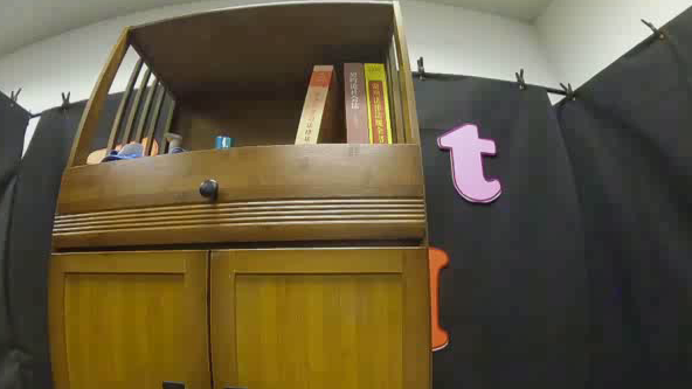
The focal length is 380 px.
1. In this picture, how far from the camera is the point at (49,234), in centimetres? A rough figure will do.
105 centimetres.
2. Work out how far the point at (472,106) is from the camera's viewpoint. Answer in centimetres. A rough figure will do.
126 centimetres.
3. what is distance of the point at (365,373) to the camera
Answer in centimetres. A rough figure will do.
44 centimetres.
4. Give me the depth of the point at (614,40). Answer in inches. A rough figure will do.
59 inches.
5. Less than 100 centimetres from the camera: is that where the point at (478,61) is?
No.
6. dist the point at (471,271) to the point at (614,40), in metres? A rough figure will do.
1.76 metres.
